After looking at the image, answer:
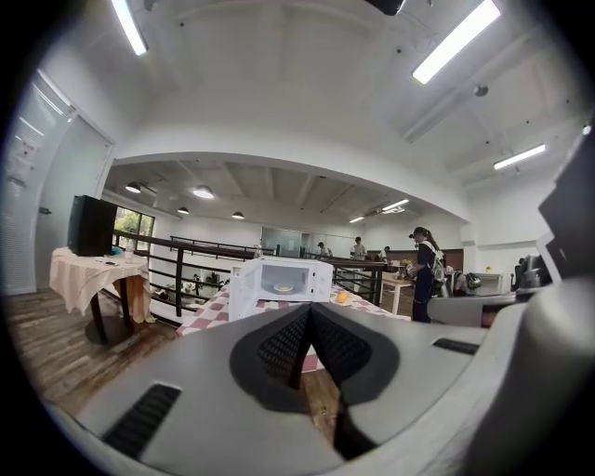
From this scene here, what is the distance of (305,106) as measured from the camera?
5.476 ft

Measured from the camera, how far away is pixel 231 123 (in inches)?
58.17

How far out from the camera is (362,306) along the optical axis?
800mm

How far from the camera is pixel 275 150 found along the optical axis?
1.587 metres

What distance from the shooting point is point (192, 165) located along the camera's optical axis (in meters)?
2.785

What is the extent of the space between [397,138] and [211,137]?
9.858 feet

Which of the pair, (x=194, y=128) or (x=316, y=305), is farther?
(x=194, y=128)

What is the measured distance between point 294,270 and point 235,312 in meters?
0.471

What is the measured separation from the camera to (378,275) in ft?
5.920

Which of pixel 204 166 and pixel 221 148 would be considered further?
pixel 204 166

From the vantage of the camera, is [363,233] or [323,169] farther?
[363,233]

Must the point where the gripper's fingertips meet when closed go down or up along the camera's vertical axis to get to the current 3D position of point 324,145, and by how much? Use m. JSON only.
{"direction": "up", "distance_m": 1.278}

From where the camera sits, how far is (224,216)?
4.335 m

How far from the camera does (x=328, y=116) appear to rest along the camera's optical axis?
173.8 cm

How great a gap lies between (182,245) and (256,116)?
189.2 centimetres

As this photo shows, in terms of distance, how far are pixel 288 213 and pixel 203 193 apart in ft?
8.803

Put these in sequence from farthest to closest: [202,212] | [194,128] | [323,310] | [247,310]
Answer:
[202,212], [194,128], [247,310], [323,310]

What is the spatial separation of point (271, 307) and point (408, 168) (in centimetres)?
286.6

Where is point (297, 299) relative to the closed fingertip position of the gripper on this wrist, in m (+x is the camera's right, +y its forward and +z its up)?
(-0.047, 0.693, -0.339)

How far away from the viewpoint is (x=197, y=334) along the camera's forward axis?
0.174 feet

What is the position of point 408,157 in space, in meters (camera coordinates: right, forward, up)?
(1.901, 2.026, 1.417)

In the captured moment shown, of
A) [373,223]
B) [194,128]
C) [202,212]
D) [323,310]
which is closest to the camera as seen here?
[323,310]

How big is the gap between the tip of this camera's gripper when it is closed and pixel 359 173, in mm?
2053

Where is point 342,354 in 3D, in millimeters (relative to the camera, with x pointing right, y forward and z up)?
(23, 67, -72)

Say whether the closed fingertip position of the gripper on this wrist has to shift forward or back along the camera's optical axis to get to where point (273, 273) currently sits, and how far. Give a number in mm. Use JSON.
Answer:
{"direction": "forward", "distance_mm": 712}

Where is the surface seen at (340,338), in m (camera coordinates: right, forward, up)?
(0.021, 0.070, -0.061)
